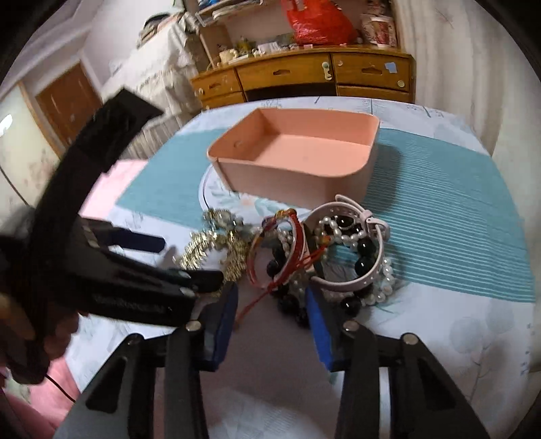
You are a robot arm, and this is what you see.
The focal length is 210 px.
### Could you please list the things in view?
Black gripper, beaded jewelry, band-like accessories, pinkish container, table, wooden cabinet

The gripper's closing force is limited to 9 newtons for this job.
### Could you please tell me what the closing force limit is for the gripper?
The closing force limit is 9 newtons.

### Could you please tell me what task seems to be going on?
Picking up jewelry and accessories

### Give me the range from the camera to the point at column 112, row 297.
2.8 inches

### How much distance separates the camera from the point at column 275, row 145?
10.8 inches

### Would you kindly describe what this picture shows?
A black gripper is held over a pile of beaded jewelry and band-like accessories on a table, with an empty pinkish container behind the pile and a wooden cabinet in the background.

### Is it the point at column 274, row 190 or the empty pink tray seen at column 298, row 152 that's farther from the camera?
the empty pink tray seen at column 298, row 152

